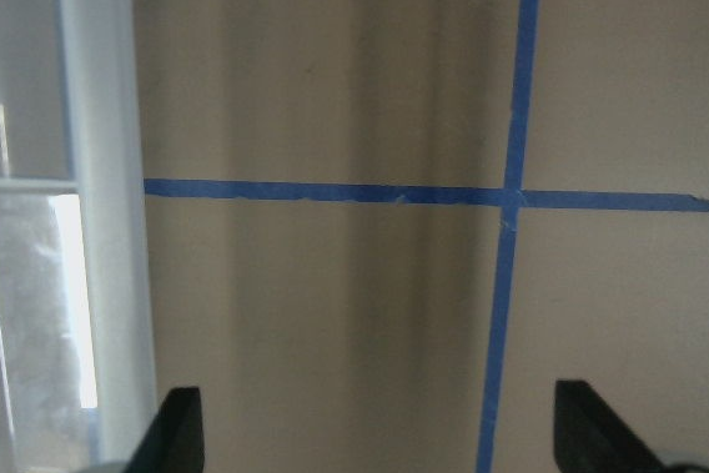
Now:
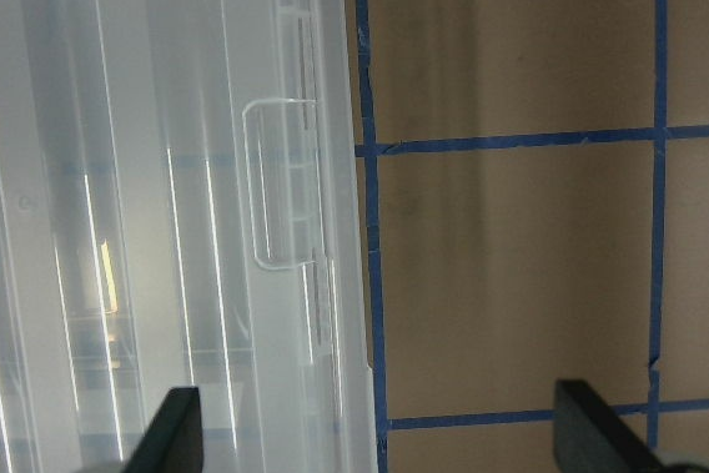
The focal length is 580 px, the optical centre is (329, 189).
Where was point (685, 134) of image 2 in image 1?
[548, 202]
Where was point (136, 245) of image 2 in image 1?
out of view
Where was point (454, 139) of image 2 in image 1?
[207, 180]
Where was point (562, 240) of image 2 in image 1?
[360, 334]
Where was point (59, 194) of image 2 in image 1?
out of view
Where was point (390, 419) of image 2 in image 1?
out of view
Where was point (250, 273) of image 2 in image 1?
out of view
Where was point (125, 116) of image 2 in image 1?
out of view
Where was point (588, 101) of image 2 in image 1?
[409, 143]
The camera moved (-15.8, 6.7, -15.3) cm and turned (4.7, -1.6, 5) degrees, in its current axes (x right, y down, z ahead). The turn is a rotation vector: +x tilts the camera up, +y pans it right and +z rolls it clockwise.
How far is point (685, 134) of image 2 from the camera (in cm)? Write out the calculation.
Same point in image 1: (548, 202)
Lens distortion: small
With the camera's turn undone = (548, 202) rotated by (-4.7, 1.6, -5) degrees = (570, 230)
Parallax in x = 570 − 685 = -115 px
Pixels from centre = 570 − 329 = 241 px
Depth = (focal length × move right − pixels from centre × move ahead) ÷ parallax = (580 × (-15.8) − 241 × (-15.3)) ÷ (-115) = (-9164 − (-3687.3)) ÷ (-115) = -5476.7 ÷ (-115) = 47.6 cm
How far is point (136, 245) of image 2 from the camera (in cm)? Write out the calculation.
Same point in image 1: out of view, so can't triangulate
Depth ≈ 42.0 cm
